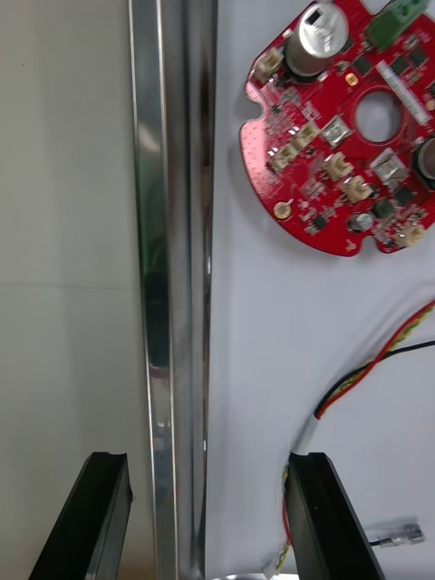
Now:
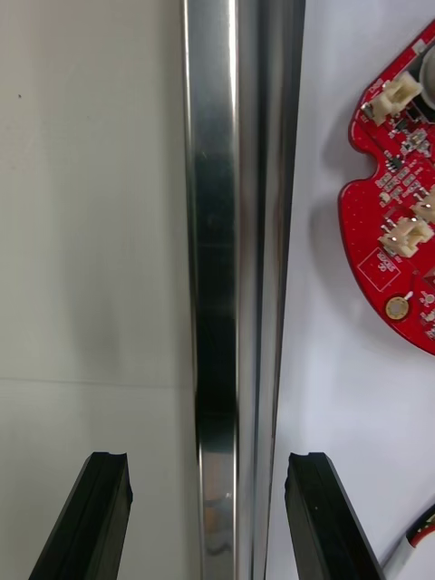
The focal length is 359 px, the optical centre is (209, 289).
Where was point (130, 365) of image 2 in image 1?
[99, 271]
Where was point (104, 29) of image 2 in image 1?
[83, 17]
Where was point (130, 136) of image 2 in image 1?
[101, 94]
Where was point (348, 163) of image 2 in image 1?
[252, 115]
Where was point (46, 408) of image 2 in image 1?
[34, 309]
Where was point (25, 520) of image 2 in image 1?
[14, 411]
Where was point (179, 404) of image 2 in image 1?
[137, 303]
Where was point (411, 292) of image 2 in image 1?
[292, 199]
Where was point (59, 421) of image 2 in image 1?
[44, 321]
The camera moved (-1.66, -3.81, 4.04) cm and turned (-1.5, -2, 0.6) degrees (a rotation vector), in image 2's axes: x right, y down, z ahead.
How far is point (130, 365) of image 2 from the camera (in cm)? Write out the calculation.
Same point in image 1: (99, 271)
Lens distortion: small
Corrected for the turn = (99, 271) rotated by (1.5, 2, -0.6) degrees = (112, 263)
Shift in y = 263 - 365 = -102 px
Pixels from centre = 263 - 289 = -26 px
Depth = (focal length * move down - pixels from centre * move ahead) / shift = (359 * (-3.81) - (-26) * 4.04) / (-102) = (-1367.79 - (-105.04)) / (-102) = -1262.75 / (-102) = 12.4 cm
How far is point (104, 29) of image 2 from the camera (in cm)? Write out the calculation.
Same point in image 1: (83, 17)
Lens distortion: too large to triangulate
Depth: about 9.2 cm
